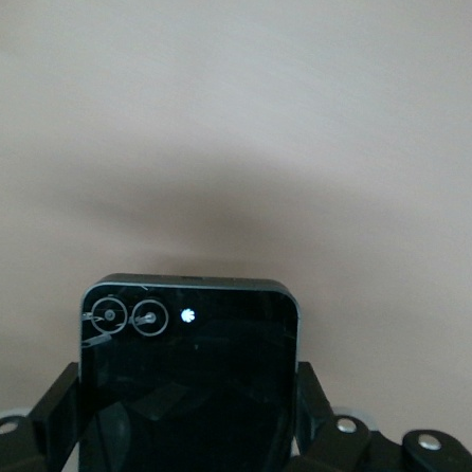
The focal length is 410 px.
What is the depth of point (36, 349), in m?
0.23
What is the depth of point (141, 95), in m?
0.20
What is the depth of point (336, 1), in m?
0.19
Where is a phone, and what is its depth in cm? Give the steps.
Pixel: (188, 356)
Edges: (80, 372), (295, 374)
Span in pixels = √((295 − 80)² + (374 − 372)²) = 215 px
True span ≈ 6.9 cm
Distance from the camera = focal length × true span ÷ span in pixels = 410 × 6.9 ÷ 215 = 13.2 cm
